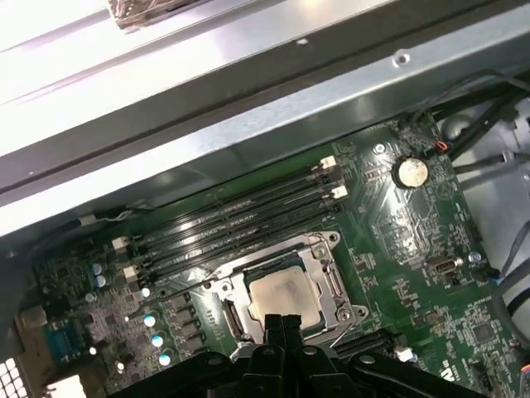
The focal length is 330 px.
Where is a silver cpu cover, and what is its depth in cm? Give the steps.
Pixel: (287, 278)
Edges: (227, 320), (340, 278)
Size in the image = √((340 − 227)² + (320 − 278)²) = 121 px
Real size ≈ 8.3 cm
Depth = focal length × real size ÷ size in the image = 330 × 8.3 ÷ 121 = 22.6 cm
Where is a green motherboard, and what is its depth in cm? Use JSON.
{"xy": [396, 230], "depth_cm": 22.8}
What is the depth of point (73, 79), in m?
0.26
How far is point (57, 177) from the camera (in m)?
0.08
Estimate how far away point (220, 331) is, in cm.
23.0
